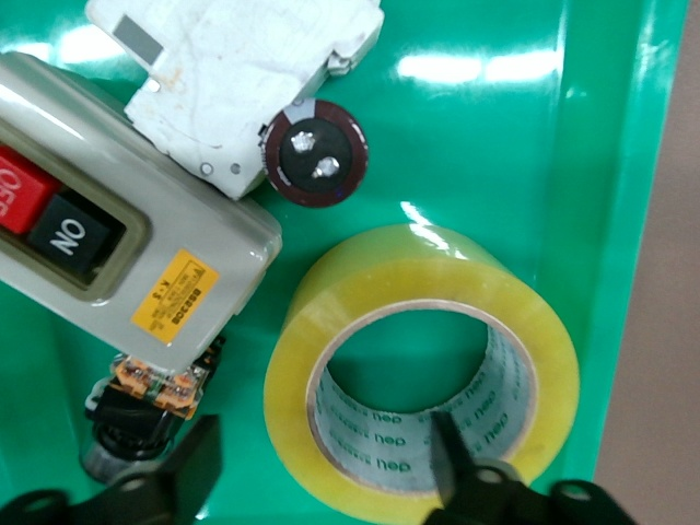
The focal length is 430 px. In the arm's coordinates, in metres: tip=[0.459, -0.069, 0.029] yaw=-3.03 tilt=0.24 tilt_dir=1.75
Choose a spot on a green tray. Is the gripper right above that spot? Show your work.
Green tray: at (511, 115)
Spot straight below the gripper: (326, 427)
Error right in the picture ~ 0.074 m
Error up in the picture ~ 0.113 m
Picture right, in the arm's axes = (cos(yaw), sin(yaw)) = (cos(-3.03), sin(-3.03)) = (-0.994, -0.111)
Picture up, in the arm's axes = (-sin(yaw), cos(yaw)) = (0.111, -0.994)
Move = error right * picture right + error up * picture up = 0.074 * (-0.994, -0.111) + 0.113 * (0.111, -0.994) = (-0.061, -0.121) m
Goal = tip + move = (0.459, -0.069) + (-0.061, -0.121) = (0.398, -0.190) m
Length of the move = sqrt((-0.061)**2 + (-0.121)**2) = 0.136 m
Lined up (within 0.02 m)? 0.136 >= 0.02, so no
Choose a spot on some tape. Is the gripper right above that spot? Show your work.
Tape: at (361, 458)
Spot straight below the gripper: (326, 427)
Error right in the picture ~ 0.013 m
Error up in the picture ~ -0.017 m
Picture right, in the arm's axes = (cos(yaw), sin(yaw)) = (cos(-3.03), sin(-3.03)) = (-0.994, -0.111)
Picture up, in the arm's axes = (-sin(yaw), cos(yaw)) = (0.111, -0.994)
Move = error right * picture right + error up * picture up = 0.013 * (-0.994, -0.111) + (-0.017) * (0.111, -0.994) = (-0.015, 0.015) m
Goal = tip + move = (0.459, -0.069) + (-0.015, 0.015) = (0.444, -0.054) m
Length of the move = sqrt((-0.015)**2 + 0.015**2) = 0.021 m
Lined up (within 0.02 m)? 0.021 >= 0.02, so no
